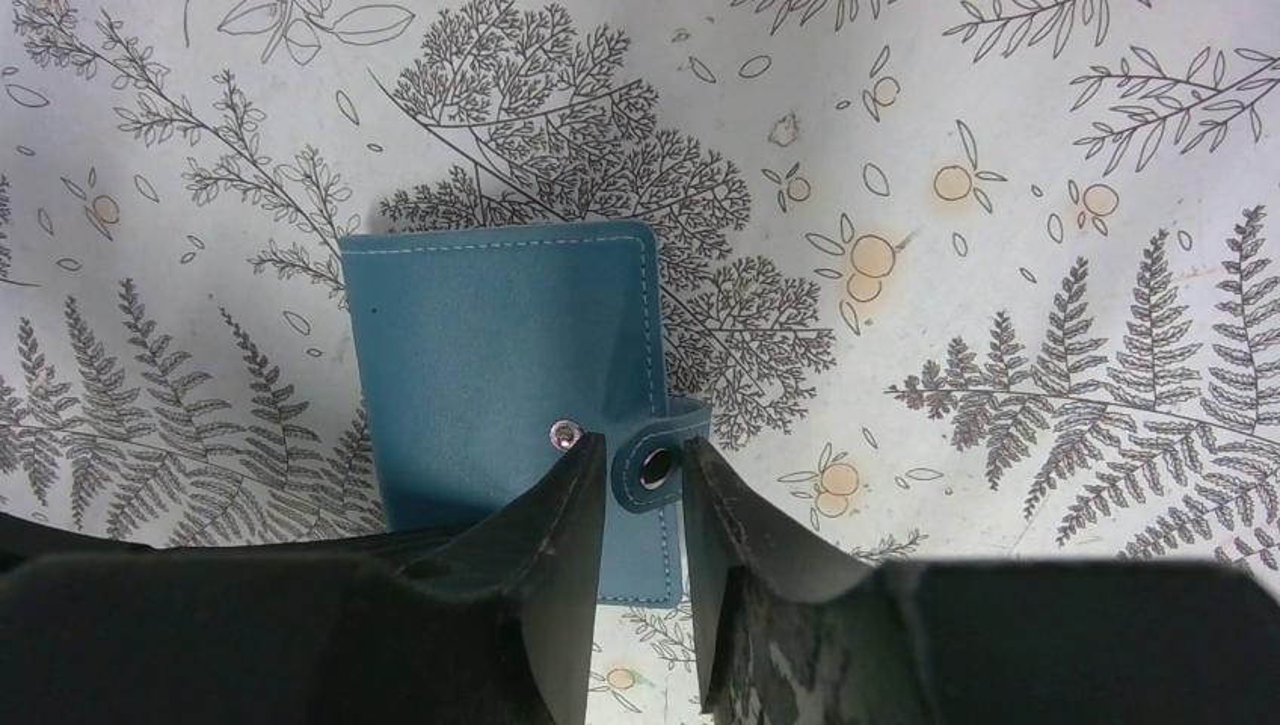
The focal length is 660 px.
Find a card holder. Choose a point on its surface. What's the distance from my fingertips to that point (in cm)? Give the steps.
Where the fingertips would meet: at (642, 450), depth ≈ 14.9 cm
Card holder: at (509, 313), depth ≈ 14.9 cm
Forward = object depth - fingertip depth = 14.9 - 14.9 = 0.0 cm
Right of the fingertips ≈ -3.0 cm
Down from the fingertips ≈ -3.1 cm
Straight-line distance = sqrt(forward^2 + right^2 + down^2) = sqrt(0.0^2 + (-3.0)^2 + (-3.1)^2) = 4.3 cm
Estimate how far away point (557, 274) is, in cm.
14.4
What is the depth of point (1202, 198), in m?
0.147
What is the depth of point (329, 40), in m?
0.156
